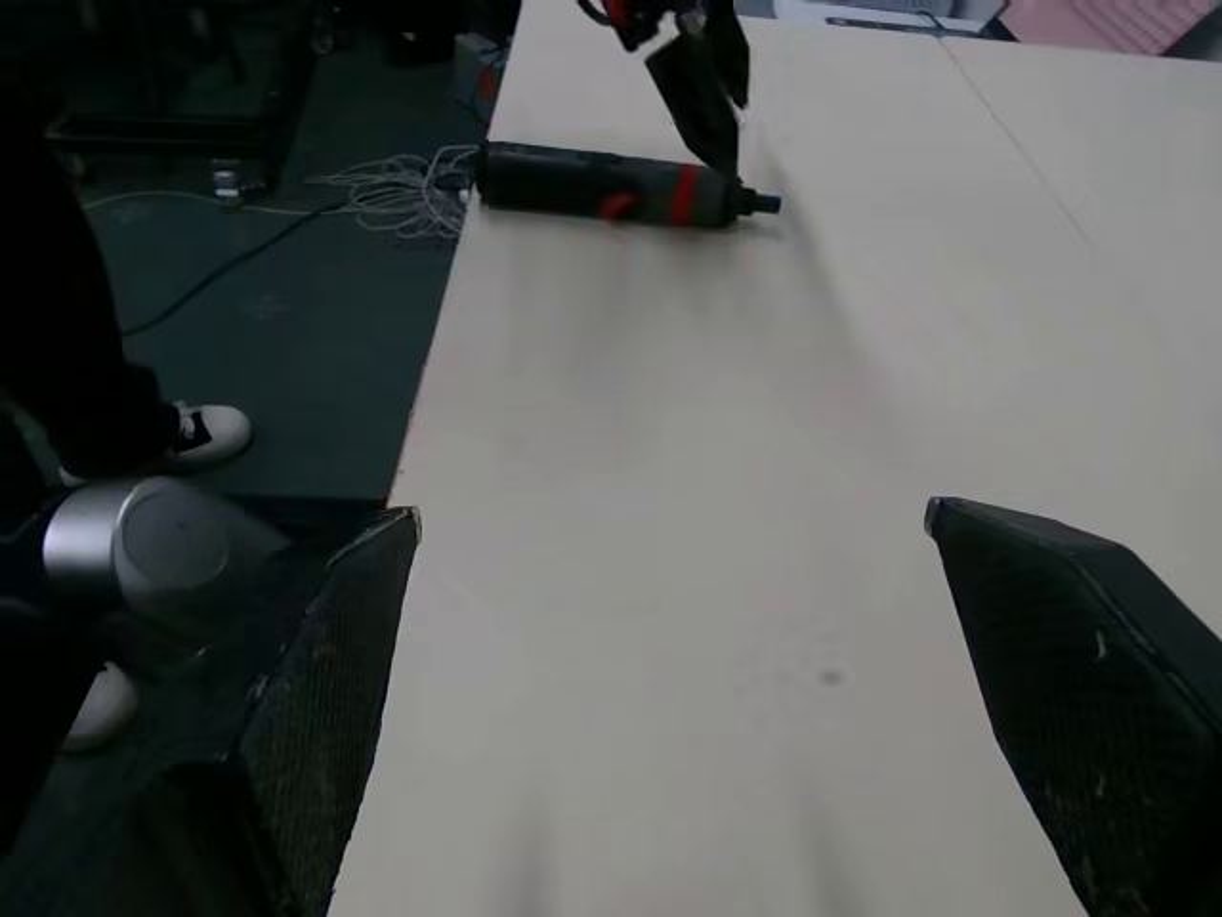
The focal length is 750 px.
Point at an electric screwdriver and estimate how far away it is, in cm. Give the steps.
Position in the image: (520, 176)
Edge pixels: (477, 172), (779, 204)
Size in pixels = √((779 - 477)² + (204 - 172)²) = 304 px
True size ≈ 17.7 cm
Distance = focal length · true size / size in pixels = 750 · 17.7 / 304 = 43.7 cm
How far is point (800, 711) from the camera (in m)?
0.248
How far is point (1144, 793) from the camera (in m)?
0.063
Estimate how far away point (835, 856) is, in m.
0.218
